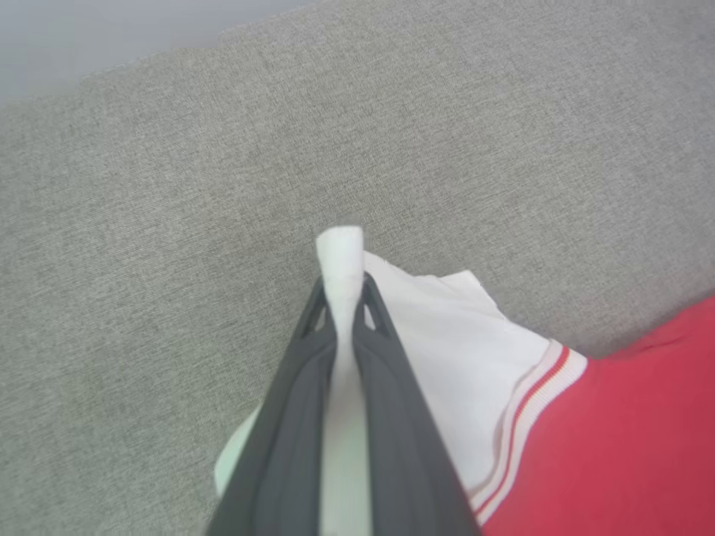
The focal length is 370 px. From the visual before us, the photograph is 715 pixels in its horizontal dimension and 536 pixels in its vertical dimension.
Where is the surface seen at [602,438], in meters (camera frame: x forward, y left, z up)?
(0.168, -0.115, -0.080)

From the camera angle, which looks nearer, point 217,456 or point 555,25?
point 217,456

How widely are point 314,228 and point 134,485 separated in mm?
132

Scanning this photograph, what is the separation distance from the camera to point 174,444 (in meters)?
0.152

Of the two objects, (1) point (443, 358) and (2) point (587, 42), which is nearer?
(1) point (443, 358)

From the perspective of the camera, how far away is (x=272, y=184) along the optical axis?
7.04 inches

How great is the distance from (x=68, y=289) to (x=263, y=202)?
0.094 meters

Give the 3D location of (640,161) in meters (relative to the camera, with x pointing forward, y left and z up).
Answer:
(0.205, -0.165, 0.062)

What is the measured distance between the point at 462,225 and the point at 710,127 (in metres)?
0.189

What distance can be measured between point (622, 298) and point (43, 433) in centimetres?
27.6

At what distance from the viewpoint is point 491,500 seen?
155 millimetres

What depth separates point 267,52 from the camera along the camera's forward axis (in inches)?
7.83

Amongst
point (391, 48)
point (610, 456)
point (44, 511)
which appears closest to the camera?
point (44, 511)

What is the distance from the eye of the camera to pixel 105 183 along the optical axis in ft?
0.565

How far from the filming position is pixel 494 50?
21.2cm

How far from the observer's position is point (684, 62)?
22.8cm

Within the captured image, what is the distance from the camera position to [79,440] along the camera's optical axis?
14.8 centimetres

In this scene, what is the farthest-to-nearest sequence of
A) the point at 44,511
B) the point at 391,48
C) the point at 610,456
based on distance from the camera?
the point at 391,48
the point at 610,456
the point at 44,511

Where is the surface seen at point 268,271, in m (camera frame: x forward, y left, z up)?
(0.169, 0.041, -0.001)

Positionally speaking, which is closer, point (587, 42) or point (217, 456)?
point (217, 456)

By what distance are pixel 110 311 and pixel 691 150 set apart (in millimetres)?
331

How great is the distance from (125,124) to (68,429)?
14.4 centimetres

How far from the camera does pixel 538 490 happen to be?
0.527 feet
